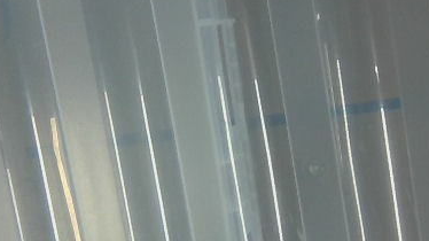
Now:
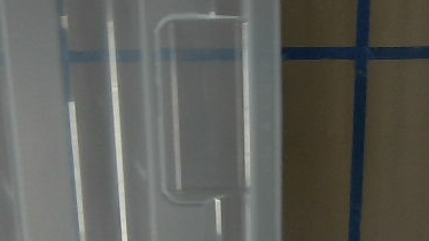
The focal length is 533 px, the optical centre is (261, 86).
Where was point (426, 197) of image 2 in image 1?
out of view
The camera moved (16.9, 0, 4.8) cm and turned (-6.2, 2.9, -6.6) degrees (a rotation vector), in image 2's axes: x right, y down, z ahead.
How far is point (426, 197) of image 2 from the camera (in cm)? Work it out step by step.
Same point in image 1: out of view, so can't triangulate
Depth by eye ≈ 44.9 cm
